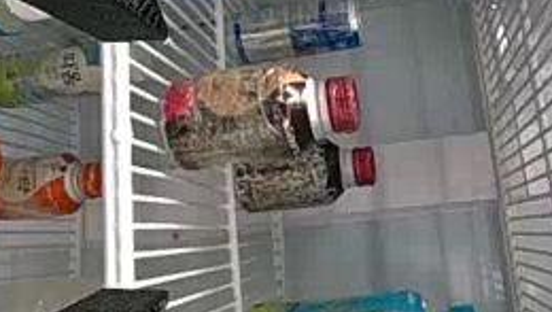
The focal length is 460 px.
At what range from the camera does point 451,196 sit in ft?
1.76

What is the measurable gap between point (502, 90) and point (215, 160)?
0.35 metres

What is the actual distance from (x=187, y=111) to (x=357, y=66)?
35.2 centimetres

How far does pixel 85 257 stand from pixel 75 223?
0.05m

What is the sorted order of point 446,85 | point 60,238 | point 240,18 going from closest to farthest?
point 240,18, point 446,85, point 60,238

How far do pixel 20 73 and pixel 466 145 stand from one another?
1.672ft

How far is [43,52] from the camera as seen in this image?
1.733ft

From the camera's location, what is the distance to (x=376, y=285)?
56.4 cm

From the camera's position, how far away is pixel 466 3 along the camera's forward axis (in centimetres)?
57.4

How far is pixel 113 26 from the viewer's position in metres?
0.17

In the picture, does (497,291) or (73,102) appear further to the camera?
(73,102)

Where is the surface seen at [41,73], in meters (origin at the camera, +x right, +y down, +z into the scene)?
(-0.246, -0.088, 0.524)

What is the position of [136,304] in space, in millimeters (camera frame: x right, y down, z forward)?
(-46, 50, 161)

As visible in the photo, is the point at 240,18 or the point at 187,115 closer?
the point at 187,115

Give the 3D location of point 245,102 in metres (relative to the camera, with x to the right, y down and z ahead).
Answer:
(-0.018, -0.034, 0.299)

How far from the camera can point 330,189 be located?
41.4cm

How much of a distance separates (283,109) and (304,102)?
0.050 feet

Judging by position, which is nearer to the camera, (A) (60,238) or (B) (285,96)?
(B) (285,96)

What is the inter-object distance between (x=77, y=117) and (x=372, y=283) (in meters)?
0.47

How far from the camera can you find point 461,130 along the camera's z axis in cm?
56.0

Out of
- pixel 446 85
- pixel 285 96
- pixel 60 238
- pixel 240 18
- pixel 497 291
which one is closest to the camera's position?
pixel 285 96

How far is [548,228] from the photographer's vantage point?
1.590 ft

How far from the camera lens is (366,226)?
0.58 metres
